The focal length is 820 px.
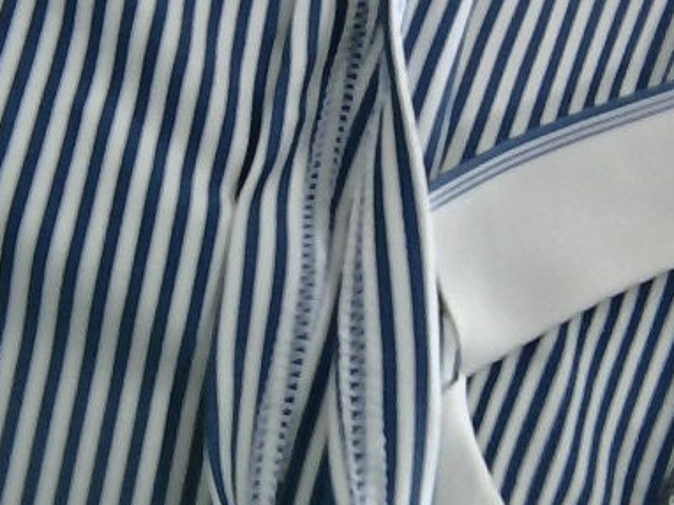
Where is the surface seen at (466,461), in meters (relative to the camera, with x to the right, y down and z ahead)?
(0.028, 0.046, 0.177)

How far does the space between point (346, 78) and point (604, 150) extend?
0.065 meters

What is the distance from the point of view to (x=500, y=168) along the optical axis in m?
0.188

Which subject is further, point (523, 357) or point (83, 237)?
point (523, 357)

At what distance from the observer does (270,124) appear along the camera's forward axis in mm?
172

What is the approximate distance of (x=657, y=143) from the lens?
0.199 metres

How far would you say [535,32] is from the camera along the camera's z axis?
0.198m

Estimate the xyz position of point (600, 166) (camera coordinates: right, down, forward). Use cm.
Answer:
(6.1, -2.0, 19.5)

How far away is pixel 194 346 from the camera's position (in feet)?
0.531

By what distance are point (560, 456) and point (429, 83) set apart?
89 millimetres

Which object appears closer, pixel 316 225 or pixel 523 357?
pixel 316 225

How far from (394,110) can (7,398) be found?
0.095 meters

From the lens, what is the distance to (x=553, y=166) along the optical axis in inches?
7.56

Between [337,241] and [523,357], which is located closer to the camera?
[337,241]

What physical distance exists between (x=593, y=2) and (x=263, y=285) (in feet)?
0.353

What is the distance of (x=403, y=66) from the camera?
17.0 cm

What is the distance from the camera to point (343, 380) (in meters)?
0.159

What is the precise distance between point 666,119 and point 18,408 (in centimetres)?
15.9

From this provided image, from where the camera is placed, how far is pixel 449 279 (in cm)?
18.0

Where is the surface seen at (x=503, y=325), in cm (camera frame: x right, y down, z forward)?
(3.7, 1.6, 18.4)

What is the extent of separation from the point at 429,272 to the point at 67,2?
0.089 meters
